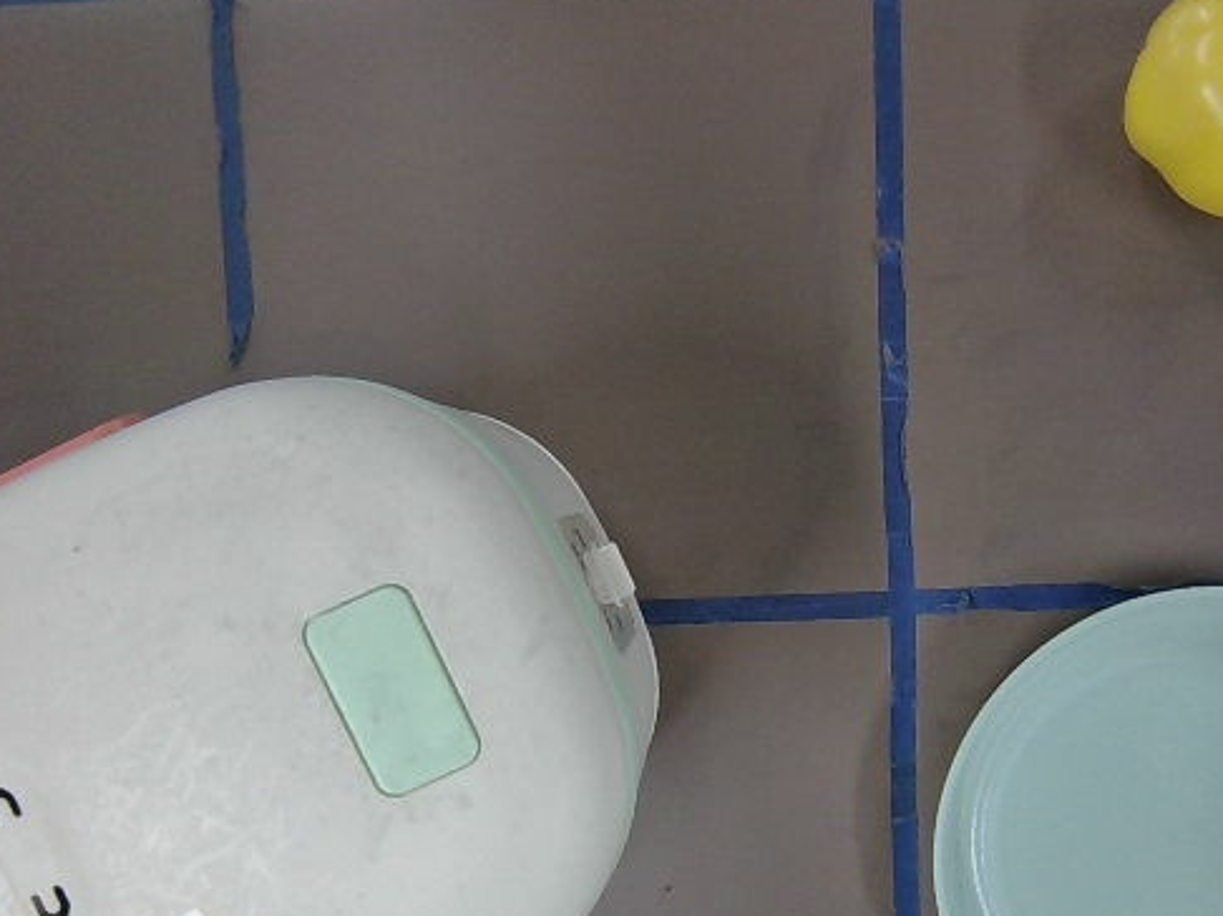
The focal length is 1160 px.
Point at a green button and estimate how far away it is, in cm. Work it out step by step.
Position in the image: (373, 650)
Edge pixels: (349, 602), (436, 778)
Span in the image = sqrt((436 - 349)^2 + (778 - 602)^2) = 196 px
Physical span ≈ 4.4 cm
Depth = focal length * physical span / span in the image = 1160 * 4.4 / 196 = 26.0 cm
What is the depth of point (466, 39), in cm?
42.8
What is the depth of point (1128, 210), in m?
0.429
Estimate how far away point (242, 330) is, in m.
0.440
